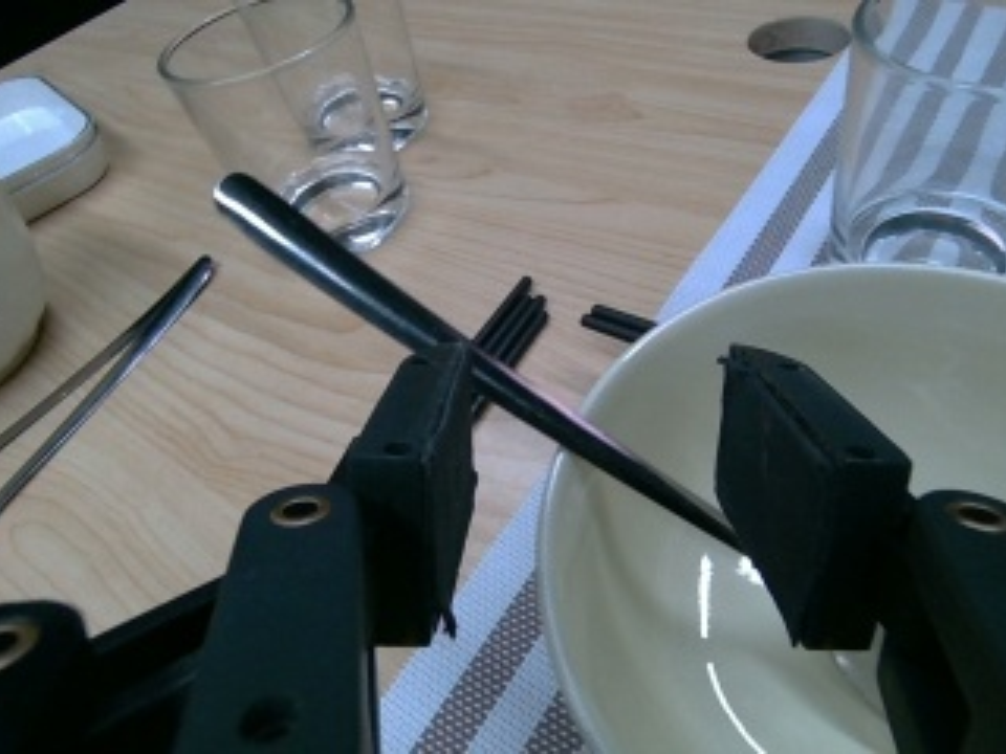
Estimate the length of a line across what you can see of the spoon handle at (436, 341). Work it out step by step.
Actual span ≈ 10.5 cm
Edge pixels: (218, 185), (696, 527)
Span in the image = sqrt((696 - 218)^2 + (527 - 185)^2) = 588 px
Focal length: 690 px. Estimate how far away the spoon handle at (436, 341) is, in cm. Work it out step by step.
Depth = focal length * actual span / span in the image = 690 * 10.5 / 588 = 12.3 cm
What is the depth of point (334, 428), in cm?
23.0
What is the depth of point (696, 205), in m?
0.272
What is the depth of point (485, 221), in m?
0.290
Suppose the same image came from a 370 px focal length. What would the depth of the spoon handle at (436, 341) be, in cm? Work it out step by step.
Depth = focal length * actual span / span in the image = 370 * 10.5 / 588 = 6.6 cm
